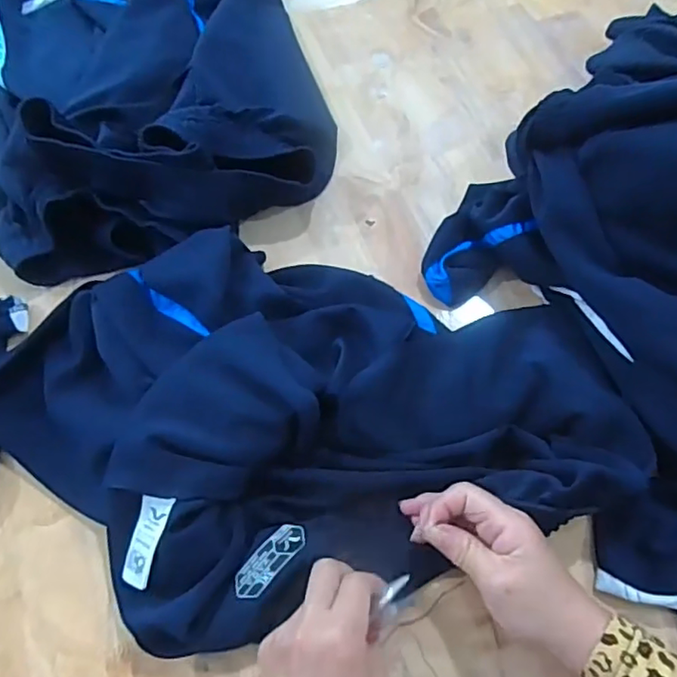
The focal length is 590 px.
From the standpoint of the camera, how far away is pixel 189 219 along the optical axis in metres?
0.496

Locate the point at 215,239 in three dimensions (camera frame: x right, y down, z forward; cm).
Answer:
(-10.2, -8.3, 49.1)

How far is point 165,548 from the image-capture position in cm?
40.2

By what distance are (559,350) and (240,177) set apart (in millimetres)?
300

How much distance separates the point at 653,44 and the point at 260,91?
388 millimetres

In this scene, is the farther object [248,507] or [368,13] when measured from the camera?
[368,13]

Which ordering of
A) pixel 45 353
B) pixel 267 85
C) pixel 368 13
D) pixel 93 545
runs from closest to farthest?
pixel 93 545, pixel 45 353, pixel 267 85, pixel 368 13

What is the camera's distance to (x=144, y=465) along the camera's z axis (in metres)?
0.408

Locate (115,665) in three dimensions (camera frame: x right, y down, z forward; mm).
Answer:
(-149, 219, 410)

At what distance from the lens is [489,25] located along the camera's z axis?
2.186ft

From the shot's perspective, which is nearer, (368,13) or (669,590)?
(669,590)

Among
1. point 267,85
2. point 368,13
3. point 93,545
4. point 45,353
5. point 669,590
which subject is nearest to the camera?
point 669,590

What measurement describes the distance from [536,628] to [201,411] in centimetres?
25.4

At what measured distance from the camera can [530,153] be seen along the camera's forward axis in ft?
1.536

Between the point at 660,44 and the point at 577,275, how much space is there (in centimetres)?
26.6

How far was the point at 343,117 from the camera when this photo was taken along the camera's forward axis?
2.006ft

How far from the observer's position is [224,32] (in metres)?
0.642

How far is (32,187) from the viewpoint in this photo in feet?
1.804

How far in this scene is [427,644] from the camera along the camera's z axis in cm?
40.1

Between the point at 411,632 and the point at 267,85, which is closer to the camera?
the point at 411,632

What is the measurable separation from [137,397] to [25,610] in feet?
0.538

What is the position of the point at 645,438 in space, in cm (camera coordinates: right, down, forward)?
(21.3, 6.9, 39.8)

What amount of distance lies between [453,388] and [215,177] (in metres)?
0.263
